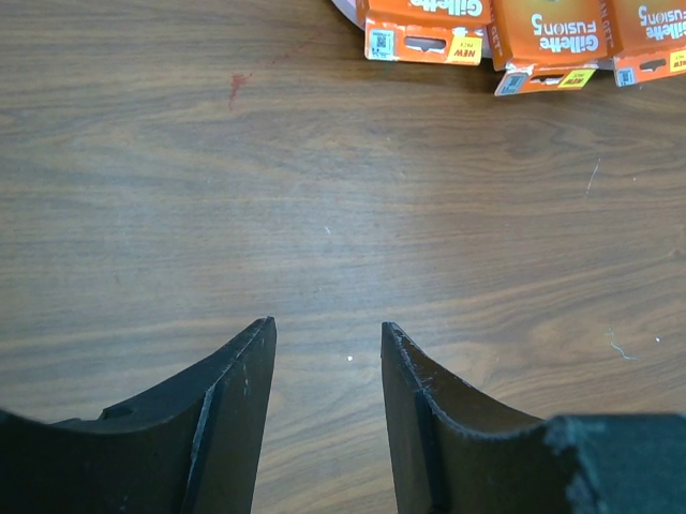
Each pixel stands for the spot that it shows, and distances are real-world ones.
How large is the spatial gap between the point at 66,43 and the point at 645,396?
0.61 metres

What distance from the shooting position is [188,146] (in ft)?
0.96

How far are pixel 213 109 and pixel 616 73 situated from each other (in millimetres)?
345

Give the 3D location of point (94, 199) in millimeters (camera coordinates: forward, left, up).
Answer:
(275, 170, 40)

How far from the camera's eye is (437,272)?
360 mm

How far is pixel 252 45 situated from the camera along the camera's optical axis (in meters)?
0.31

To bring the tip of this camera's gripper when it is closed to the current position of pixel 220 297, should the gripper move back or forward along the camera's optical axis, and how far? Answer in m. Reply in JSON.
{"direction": "forward", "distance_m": 0.154}

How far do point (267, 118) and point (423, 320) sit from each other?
0.21m

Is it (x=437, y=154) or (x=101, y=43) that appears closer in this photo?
(x=101, y=43)

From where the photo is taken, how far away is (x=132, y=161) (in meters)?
0.28

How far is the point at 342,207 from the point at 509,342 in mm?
201

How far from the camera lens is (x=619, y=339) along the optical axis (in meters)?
0.43

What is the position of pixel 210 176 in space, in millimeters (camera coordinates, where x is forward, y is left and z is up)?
(299, 100, 61)

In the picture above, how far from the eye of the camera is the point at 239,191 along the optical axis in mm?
305

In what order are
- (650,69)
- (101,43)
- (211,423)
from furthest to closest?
1. (650,69)
2. (101,43)
3. (211,423)

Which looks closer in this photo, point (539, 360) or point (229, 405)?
point (229, 405)

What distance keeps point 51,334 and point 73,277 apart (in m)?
0.04

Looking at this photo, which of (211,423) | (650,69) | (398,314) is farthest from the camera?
(650,69)

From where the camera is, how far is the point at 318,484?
32.7 centimetres

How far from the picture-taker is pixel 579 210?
411 millimetres

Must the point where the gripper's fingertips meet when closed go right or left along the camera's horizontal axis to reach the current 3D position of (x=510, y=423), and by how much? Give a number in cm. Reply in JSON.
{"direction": "right", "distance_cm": 3.3}

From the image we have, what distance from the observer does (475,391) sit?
0.281 feet

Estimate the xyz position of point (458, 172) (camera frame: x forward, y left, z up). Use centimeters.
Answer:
(36.5, -9.5, 7.7)

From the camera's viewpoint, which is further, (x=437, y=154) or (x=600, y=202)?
(x=600, y=202)

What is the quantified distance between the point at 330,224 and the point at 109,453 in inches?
11.33

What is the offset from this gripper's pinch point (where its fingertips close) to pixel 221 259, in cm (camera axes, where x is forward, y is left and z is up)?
(15.4, 8.5, 2.5)

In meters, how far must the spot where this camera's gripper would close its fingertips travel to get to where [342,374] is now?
0.20
